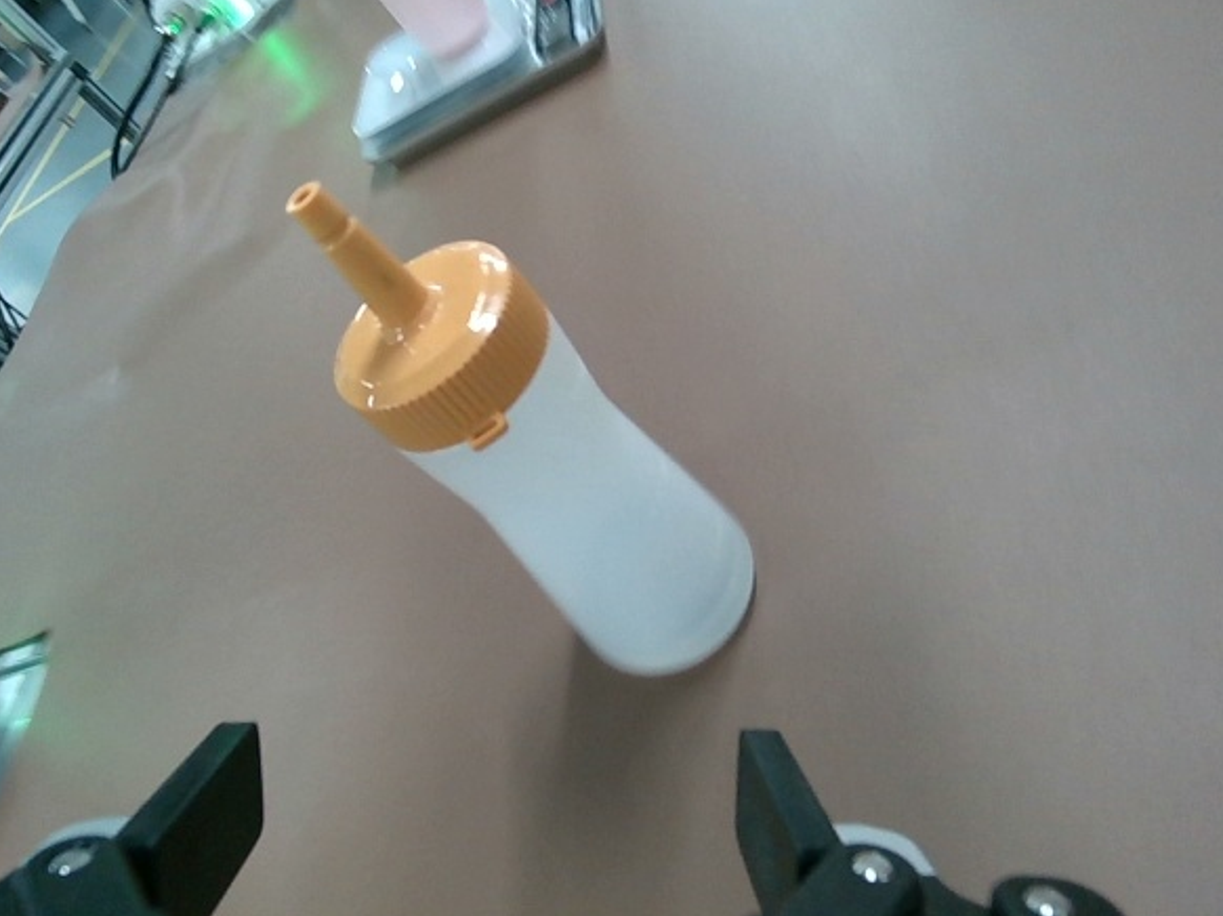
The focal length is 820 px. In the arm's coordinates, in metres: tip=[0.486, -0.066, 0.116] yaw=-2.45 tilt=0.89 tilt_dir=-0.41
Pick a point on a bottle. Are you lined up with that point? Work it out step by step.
Bottle: at (454, 360)
Where the gripper would land, going straight down: (713, 848)
Error right in the image ~ 0.007 m (measured in the arm's xy plane; from this camera angle, the point appears left of the landing spot)
Error up in the image ~ 0.074 m
Image right, in the arm's axes = (cos(yaw), sin(yaw)) = (cos(-2.45), sin(-2.45)) = (-0.770, -0.638)
Image up, in the arm's axes = (-sin(yaw), cos(yaw)) = (0.638, -0.770)
Move = error right * image right + error up * image up = 0.007 * (-0.770, -0.638) + 0.074 * (0.638, -0.770) = (0.042, -0.061) m
Goal = tip + move = (0.486, -0.066) + (0.042, -0.061) = (0.528, -0.127) m
Distance to move = sqrt(0.042**2 + (-0.061)**2) = 0.074 m
Lined up (within 0.02 m)? 0.074 >= 0.02, so no
